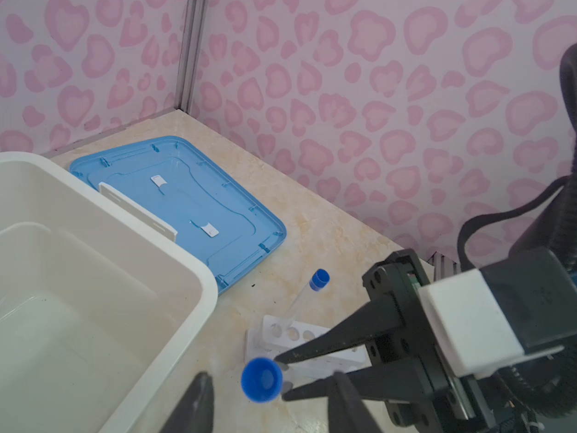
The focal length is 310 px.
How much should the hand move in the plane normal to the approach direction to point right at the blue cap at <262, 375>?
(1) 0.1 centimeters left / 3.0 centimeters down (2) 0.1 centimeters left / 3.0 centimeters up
(1)
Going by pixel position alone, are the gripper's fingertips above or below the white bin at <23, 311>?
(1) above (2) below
(2)
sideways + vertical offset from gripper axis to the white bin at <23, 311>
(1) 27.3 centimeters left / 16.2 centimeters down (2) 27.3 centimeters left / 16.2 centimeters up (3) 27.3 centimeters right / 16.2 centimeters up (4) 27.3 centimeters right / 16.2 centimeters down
(1)
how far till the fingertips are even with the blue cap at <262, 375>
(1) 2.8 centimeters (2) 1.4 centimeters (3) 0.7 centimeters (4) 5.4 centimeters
(1)
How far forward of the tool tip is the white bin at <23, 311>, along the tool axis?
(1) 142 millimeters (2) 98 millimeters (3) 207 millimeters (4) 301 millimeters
(3)
